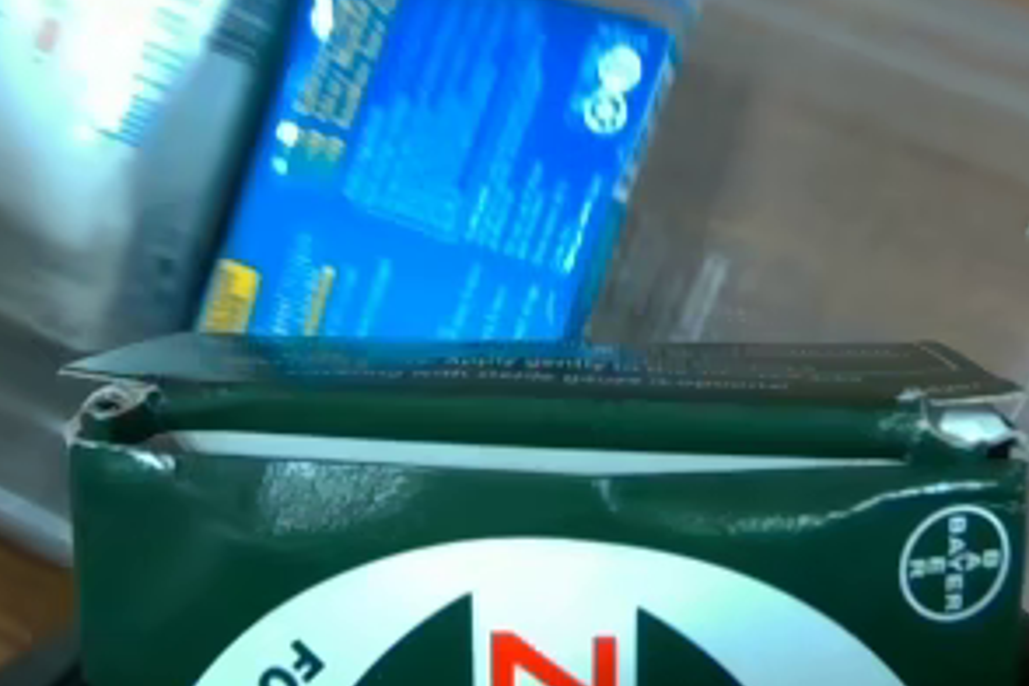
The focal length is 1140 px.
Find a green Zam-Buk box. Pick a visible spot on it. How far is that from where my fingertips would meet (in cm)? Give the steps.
Where the fingertips would meet: at (578, 630), depth ≈ 9.5 cm
Green Zam-Buk box: at (533, 596), depth ≈ 7.1 cm
Ahead = object depth - fingertip depth = 7.1 - 9.5 = -2.4 cm
Right of the fingertips ≈ -0.3 cm
Down from the fingertips ≈ -1.1 cm
Straight-line distance = sqrt(ahead^2 + right^2 + down^2) = sqrt((-2.4)^2 + (-0.3)^2 + (-1.1)^2) = 2.7 cm
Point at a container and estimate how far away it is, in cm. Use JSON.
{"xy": [953, 176], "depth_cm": 25.5}
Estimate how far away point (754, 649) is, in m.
0.07
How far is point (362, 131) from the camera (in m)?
0.24
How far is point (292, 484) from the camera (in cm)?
7.1
